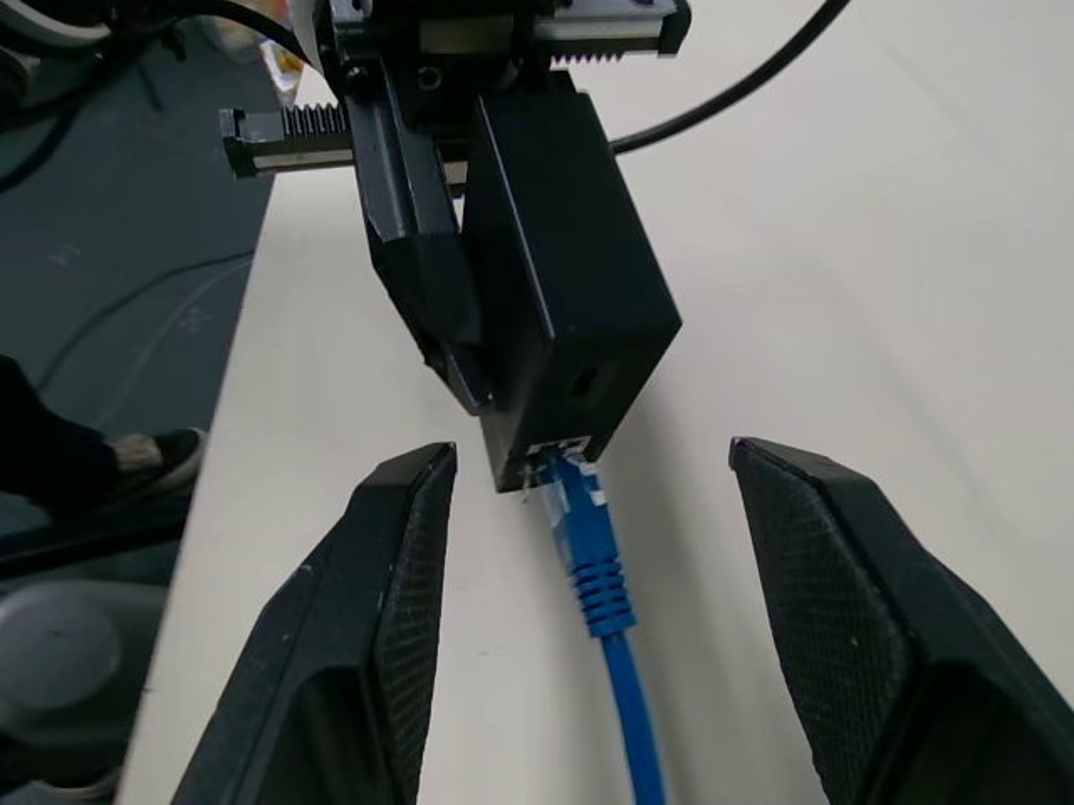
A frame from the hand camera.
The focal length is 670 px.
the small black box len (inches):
2.7
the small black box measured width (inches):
1.2
